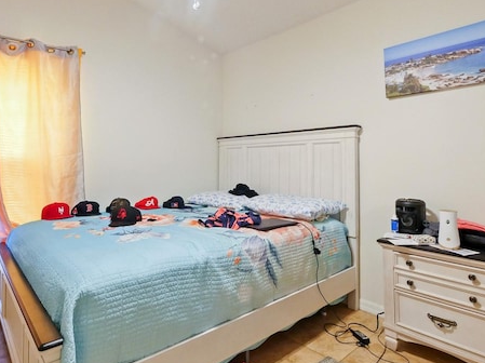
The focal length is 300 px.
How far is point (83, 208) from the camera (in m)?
2.410
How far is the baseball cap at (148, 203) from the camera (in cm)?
285.2
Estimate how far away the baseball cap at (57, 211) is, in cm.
229.9
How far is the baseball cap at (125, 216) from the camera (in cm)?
202.3
